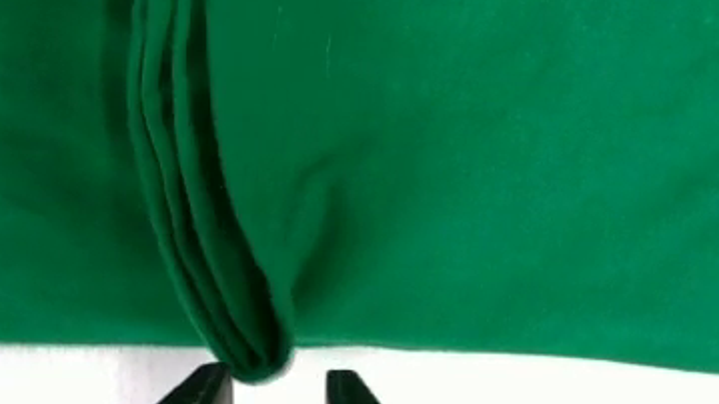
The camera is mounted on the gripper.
<question>How far to go forward till I'm level with the green cloth @ (499, 77) in cm? Use a full sentence.</question>
<answer>For the fingertips to be even with the green cloth @ (499, 77), the arm must advance 5.4 centimeters.</answer>
<question>how far is the green cloth @ (499, 77) off the gripper centerline, left or right in cm? Use a full sentence.</question>
<answer>The lateral move that lines the hand up with the green cloth @ (499, 77) is 4.4 centimeters right.</answer>
